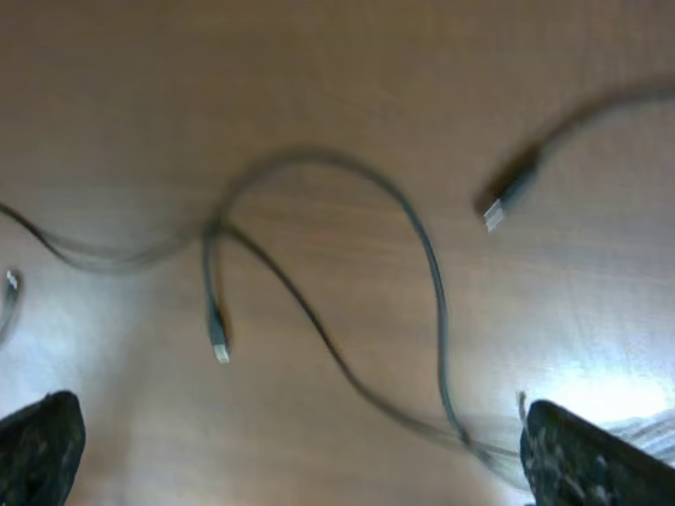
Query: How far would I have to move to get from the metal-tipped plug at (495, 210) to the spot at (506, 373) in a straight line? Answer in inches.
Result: Around 4.4 inches.
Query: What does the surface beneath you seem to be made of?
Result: Wood, or something with a wood-like finish
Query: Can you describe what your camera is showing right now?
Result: I'm looking down at a brown, slightly shiny surface with dark cables spread across it, several ending in plugs with metal tips. One cable curves into a big loop near the middle. My two dark gripper fingers show at the bottom corners, and a bright reflection glares at the lower right.
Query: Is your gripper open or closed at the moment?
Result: Open, with the fingers wide apart
